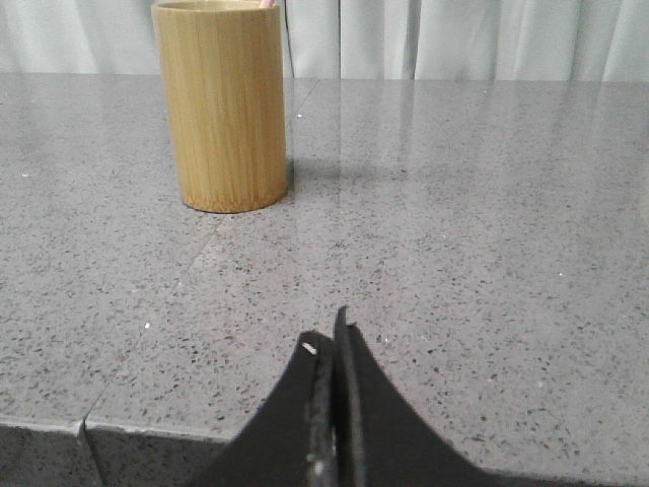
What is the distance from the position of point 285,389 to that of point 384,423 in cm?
1.9

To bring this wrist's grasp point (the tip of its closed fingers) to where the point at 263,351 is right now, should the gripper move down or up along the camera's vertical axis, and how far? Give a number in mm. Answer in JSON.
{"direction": "down", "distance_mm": 23}

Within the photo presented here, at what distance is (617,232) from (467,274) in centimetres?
11.5

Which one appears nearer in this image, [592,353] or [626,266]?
[592,353]

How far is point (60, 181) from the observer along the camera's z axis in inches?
16.11

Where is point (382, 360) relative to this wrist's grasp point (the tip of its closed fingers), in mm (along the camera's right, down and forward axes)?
(24, 25, 104)

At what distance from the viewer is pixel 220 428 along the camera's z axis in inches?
7.51

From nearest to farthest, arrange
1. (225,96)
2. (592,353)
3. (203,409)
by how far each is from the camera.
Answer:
(203,409) < (592,353) < (225,96)

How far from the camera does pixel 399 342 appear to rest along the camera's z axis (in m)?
0.231

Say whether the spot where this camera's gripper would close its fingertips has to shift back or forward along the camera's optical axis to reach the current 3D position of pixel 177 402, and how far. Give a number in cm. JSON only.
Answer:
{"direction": "forward", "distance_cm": 8.6}

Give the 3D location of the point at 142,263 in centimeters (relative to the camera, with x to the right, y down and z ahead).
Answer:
(-10.5, 1.9, 29.6)

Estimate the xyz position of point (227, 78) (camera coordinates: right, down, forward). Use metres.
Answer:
(-0.057, -0.094, 0.307)

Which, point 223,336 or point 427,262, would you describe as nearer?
point 223,336

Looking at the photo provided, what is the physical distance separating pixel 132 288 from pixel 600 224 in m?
0.293

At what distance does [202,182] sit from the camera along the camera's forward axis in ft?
1.126

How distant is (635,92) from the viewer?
2.088ft

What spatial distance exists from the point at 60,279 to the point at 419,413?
209 mm

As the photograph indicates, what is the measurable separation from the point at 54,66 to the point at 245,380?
783 millimetres

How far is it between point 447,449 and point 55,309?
0.801 ft

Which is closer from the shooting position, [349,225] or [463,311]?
[463,311]

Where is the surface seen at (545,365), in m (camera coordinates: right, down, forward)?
(0.097, 0.058, 0.217)

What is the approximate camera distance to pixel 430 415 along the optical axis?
0.195 m

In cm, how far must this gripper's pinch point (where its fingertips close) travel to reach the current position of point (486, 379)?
11.8

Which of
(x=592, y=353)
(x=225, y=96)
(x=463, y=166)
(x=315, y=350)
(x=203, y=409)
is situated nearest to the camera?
(x=315, y=350)

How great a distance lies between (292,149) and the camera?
470 mm

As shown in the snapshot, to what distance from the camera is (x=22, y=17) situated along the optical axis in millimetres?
777

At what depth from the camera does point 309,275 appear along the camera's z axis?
28.2cm
